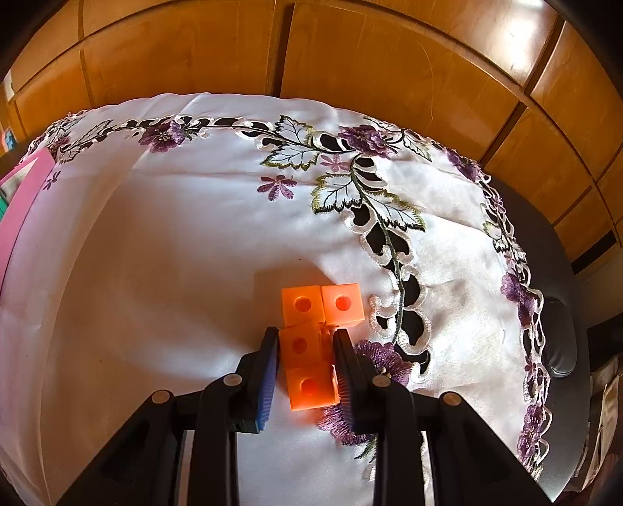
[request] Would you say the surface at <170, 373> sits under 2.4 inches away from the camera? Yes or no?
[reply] No.
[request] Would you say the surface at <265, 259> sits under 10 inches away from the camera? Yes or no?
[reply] Yes.
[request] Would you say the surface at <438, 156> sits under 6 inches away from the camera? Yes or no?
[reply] No.
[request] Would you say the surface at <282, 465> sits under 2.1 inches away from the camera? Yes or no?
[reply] No.
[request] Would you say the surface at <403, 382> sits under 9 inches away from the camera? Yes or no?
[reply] Yes.
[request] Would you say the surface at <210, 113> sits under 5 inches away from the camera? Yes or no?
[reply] No.
